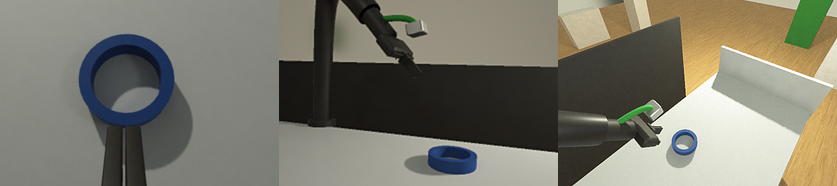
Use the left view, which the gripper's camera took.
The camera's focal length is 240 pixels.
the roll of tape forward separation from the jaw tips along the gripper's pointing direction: 21 cm
